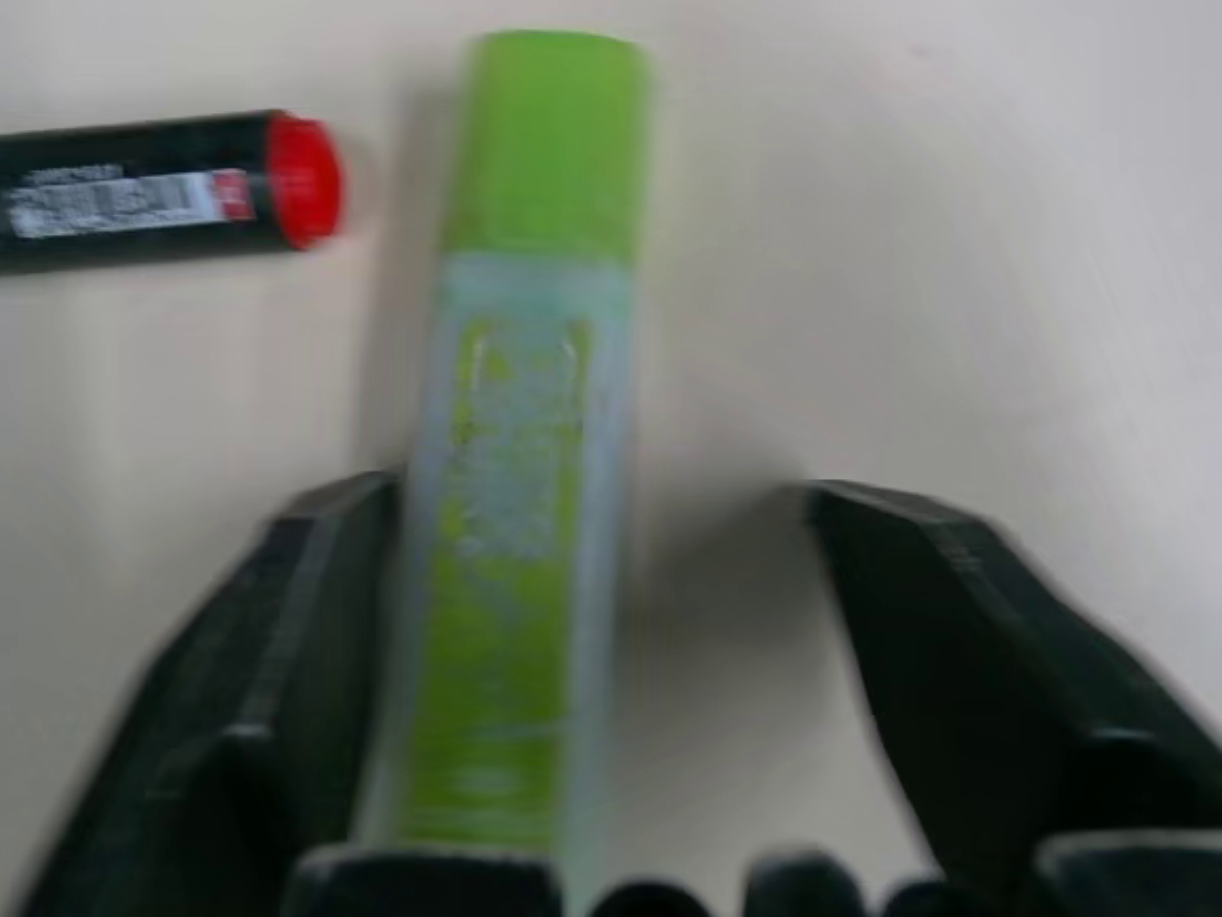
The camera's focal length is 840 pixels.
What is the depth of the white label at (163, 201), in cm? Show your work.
Physical size ≈ 3.1 cm
Endpoints: (10, 214), (249, 194)
Size in the image = √((249 − 10)² + (214 − 194)²) = 240 px
Depth = focal length × physical size ÷ size in the image = 840 × 3.1 ÷ 240 = 10.8 cm
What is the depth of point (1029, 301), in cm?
11.3
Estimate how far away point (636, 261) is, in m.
0.10
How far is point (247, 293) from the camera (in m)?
0.12
